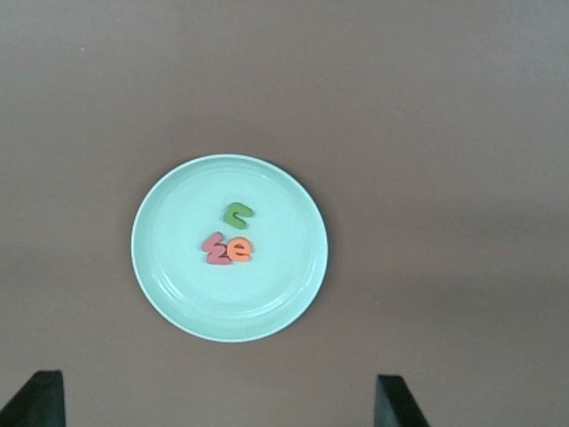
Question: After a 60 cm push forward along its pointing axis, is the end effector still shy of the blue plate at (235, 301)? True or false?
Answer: false

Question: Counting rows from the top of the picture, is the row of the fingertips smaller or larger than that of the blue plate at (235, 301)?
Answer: larger

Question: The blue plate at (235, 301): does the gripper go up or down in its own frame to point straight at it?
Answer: down

